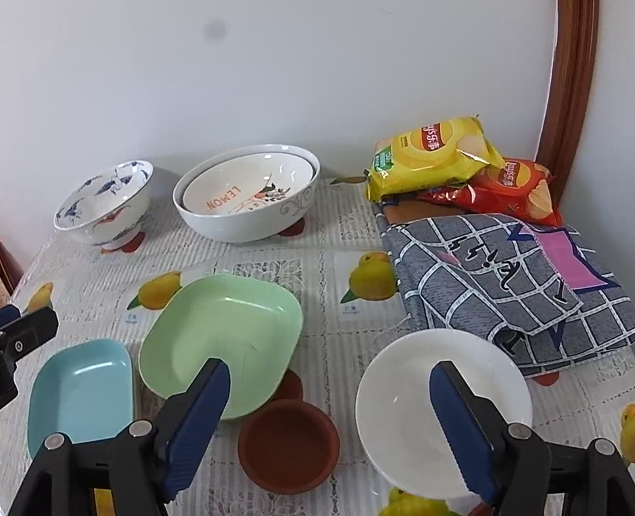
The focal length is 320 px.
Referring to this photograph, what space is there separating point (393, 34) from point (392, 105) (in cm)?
11.9

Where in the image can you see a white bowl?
(425, 407)

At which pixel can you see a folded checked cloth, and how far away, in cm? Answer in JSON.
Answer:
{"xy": [507, 285], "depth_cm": 28.3}

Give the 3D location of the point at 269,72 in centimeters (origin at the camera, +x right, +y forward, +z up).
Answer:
(-7.3, 42.0, 27.5)

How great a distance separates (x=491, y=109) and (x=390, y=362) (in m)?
0.478

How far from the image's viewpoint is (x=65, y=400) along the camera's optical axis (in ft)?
0.781

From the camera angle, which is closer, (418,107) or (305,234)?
(305,234)

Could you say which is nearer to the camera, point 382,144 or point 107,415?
point 107,415

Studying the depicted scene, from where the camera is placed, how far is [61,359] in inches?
9.99

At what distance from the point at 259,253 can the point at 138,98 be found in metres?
0.339

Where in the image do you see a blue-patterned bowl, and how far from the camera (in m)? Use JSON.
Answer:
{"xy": [105, 204], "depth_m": 0.471}

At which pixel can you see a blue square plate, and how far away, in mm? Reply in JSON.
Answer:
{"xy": [79, 394], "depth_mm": 244}

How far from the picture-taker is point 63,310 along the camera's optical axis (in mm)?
340

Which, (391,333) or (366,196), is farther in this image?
(366,196)

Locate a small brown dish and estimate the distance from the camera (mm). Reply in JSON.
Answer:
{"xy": [289, 445], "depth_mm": 205}

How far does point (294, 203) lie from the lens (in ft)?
1.175

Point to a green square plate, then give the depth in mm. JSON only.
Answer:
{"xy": [225, 337], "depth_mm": 301}

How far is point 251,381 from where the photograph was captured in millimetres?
261

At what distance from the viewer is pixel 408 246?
304 millimetres

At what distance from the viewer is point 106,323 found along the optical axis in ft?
1.052

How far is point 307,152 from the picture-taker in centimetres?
43.9

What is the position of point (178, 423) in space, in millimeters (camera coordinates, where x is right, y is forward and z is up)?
(-37, 71, -43)

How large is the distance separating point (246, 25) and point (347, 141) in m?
0.248
